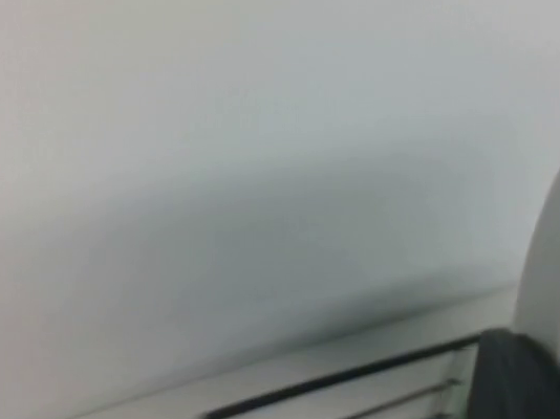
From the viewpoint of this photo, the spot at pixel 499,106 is 51.3 cm away.
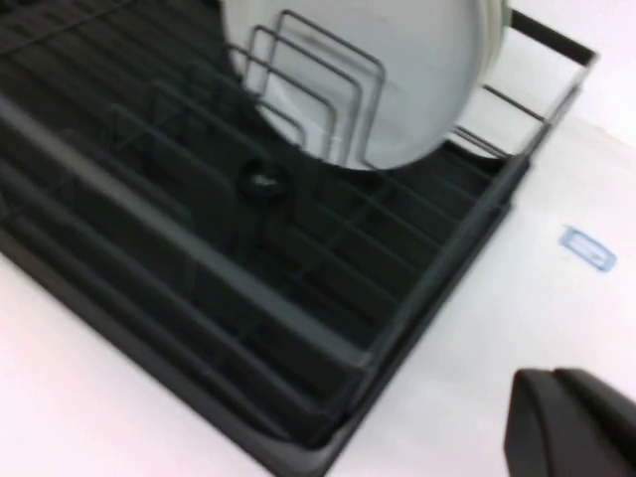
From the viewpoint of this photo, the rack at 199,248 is 21.8 cm away.
